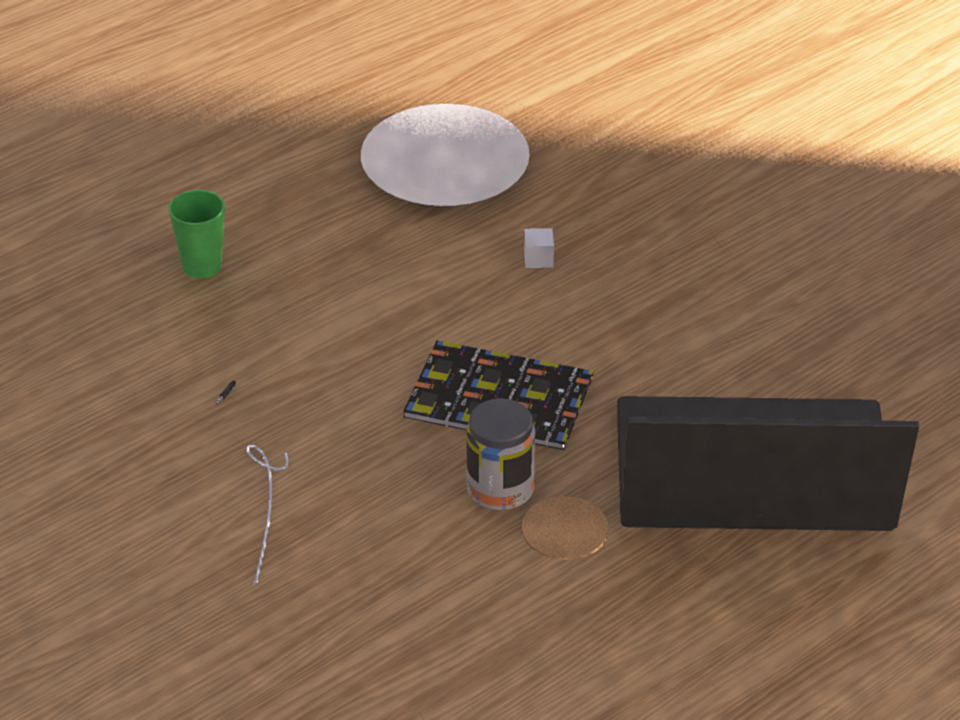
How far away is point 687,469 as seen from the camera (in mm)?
2873

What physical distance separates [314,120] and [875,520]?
1.044m

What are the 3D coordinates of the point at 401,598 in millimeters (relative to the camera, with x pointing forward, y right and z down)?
(2884, -87, 265)

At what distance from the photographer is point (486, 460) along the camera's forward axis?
293.3cm

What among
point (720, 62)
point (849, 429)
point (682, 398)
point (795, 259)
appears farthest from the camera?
point (720, 62)

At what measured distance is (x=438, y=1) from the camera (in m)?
3.773

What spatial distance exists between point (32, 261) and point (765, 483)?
3.371 feet

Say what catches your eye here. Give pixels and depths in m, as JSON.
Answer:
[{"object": "cup", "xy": [198, 231], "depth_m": 3.238}]

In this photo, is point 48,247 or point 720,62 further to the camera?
point 720,62

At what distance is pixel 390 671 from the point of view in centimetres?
280.3

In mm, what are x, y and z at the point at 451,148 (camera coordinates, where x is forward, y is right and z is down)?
(3500, -38, -286)

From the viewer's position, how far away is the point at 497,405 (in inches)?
116.34

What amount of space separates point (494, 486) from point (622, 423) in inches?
8.22

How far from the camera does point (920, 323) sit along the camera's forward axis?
323.6 centimetres

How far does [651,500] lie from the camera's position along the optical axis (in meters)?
2.922

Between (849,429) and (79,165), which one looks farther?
(79,165)

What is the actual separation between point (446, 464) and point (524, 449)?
0.481 feet

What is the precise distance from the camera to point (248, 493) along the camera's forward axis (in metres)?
3.008
